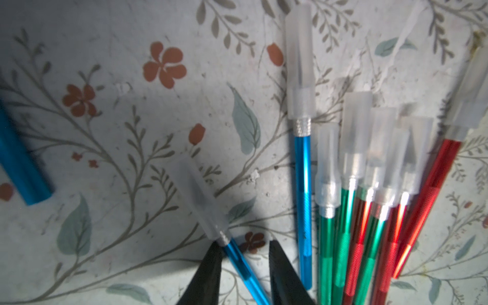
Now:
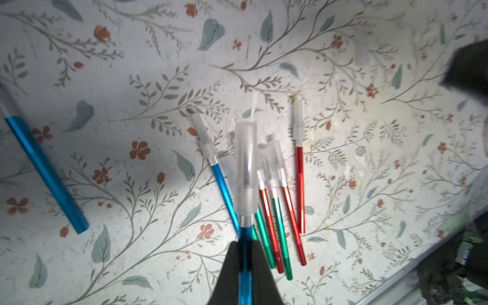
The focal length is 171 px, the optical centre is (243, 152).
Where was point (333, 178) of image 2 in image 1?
[468, 205]
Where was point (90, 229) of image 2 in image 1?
[55, 198]
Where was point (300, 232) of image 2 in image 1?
[391, 276]
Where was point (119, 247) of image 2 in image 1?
[106, 237]
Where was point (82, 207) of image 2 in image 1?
[41, 154]
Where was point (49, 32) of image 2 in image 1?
out of view
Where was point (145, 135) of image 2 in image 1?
[182, 34]
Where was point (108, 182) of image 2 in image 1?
[94, 118]
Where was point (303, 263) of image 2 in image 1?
out of view
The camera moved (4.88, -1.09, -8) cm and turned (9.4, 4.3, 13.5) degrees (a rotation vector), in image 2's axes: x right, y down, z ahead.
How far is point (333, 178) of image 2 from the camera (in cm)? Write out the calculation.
Same point in image 1: (468, 205)
Lens distortion: small
With the camera's turn undone = (468, 205) rotated by (-9.4, -4.3, -13.5) degrees = (452, 179)
Disparity in x = 452 - 333 = 119 px
Pixels from centre = 452 - 243 = 209 px
Depth = (focal length * move right - pixels from centre * move ahead) / disparity = (171 * 4.88 - 209 * (-8)) / 119 = (834.48 - (-1672)) / 119 = 2506.48 / 119 = 21.1 cm
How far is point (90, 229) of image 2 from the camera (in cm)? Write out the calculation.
Same point in image 1: (55, 198)
Lens distortion: small
With the camera's turn undone = (55, 198) rotated by (-9.4, -4.3, -13.5) degrees = (28, 290)
Disparity in x = 28 - 90 = -62 px
Pixels from centre = 28 - 243 = -215 px
Depth = (focal length * move right - pixels from centre * move ahead) / disparity = (171 * 4.88 - (-215) * (-8)) / (-62) = (834.48 - 1720) / (-62) = -885.52 / (-62) = 14.3 cm
